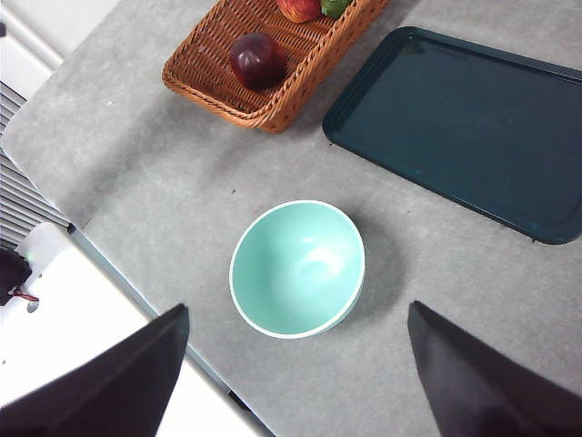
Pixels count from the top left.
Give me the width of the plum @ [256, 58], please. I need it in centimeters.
6.1 centimeters
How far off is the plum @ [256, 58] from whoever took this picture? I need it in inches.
18.3 inches
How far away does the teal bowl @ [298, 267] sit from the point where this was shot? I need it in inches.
15.4 inches
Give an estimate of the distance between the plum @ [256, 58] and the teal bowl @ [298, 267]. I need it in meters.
0.244 meters
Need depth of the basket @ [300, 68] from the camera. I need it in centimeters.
42.2 centimeters
